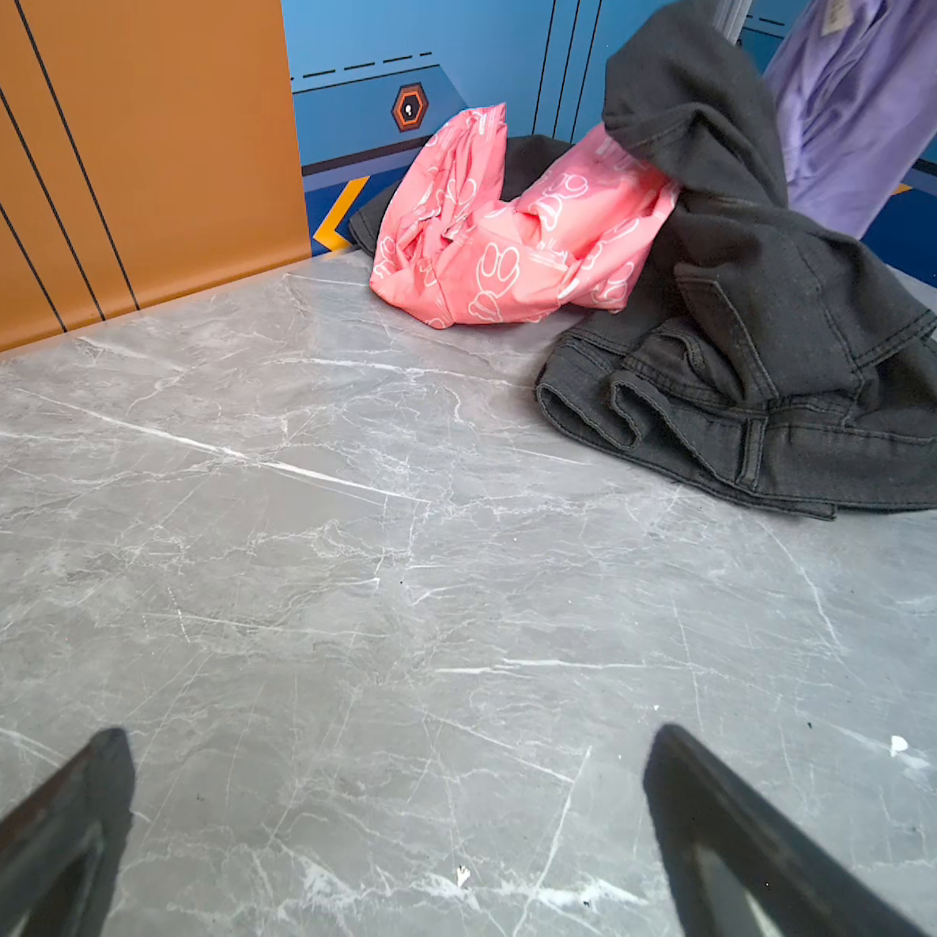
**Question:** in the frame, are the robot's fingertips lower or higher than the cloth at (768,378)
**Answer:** The robot's fingertips are lower in the frame.

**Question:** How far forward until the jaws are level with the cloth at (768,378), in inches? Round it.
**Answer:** The cloth at (768,378) lies ahead of the gripper tips, along the gripper axis, by 11 inches.

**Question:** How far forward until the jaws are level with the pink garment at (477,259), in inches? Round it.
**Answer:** The pink garment at (477,259) lies ahead of the gripper tips, along the gripper axis, by 17 inches.

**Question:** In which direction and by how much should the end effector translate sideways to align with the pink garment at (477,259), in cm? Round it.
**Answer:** The lateral offset of the pink garment at (477,259) from the gripper fingertips is 8 centimetres right.

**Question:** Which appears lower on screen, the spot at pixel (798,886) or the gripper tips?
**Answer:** The spot at pixel (798,886) is lower in the photo.

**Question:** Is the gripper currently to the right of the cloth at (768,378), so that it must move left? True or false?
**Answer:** False.

